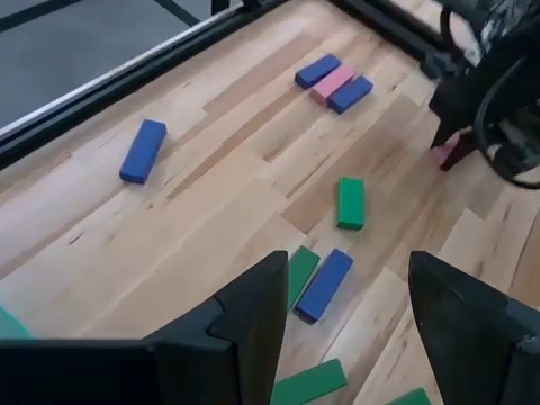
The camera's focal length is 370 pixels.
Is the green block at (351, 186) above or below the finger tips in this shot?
above
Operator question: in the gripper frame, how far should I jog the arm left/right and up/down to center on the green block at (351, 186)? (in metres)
0.026 meters right; 0.070 meters down
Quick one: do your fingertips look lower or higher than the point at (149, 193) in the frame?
lower
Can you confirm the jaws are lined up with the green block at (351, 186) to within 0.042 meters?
no
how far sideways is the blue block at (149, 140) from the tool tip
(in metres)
0.197 meters left
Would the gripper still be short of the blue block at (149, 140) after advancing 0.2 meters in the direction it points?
yes
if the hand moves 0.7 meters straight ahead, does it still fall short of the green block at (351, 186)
no
